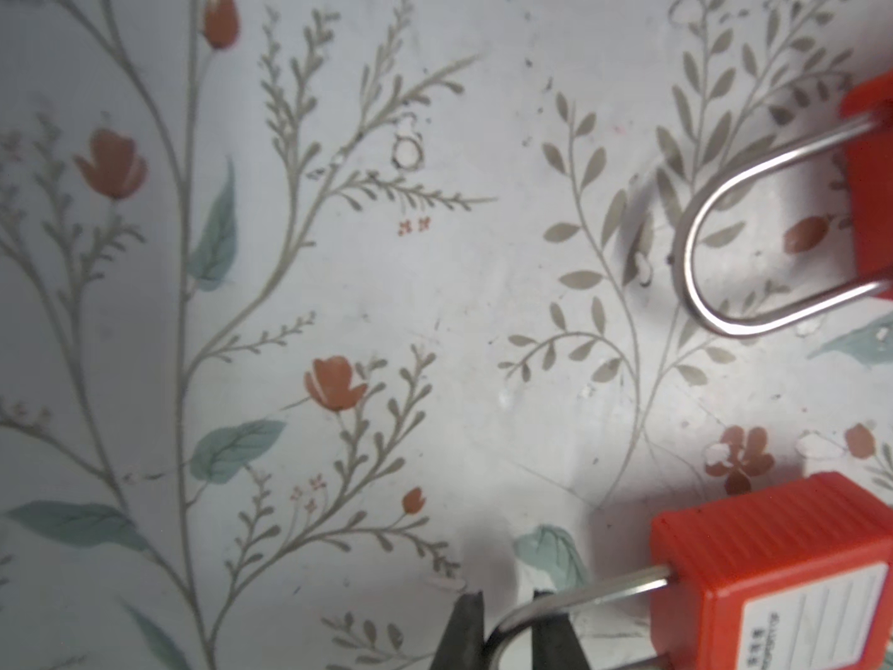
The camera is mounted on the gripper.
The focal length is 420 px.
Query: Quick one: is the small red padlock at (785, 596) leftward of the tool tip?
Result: Nope.
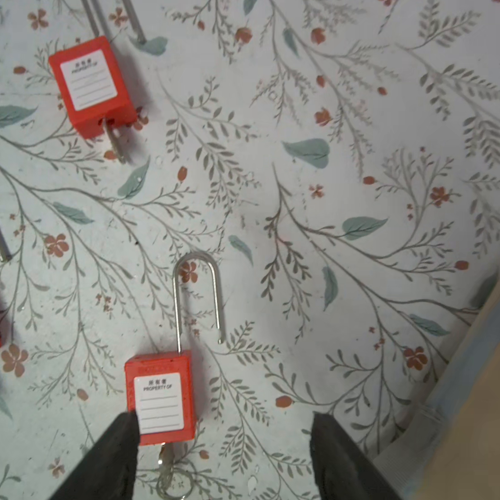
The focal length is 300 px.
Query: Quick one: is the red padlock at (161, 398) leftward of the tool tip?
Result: Yep.
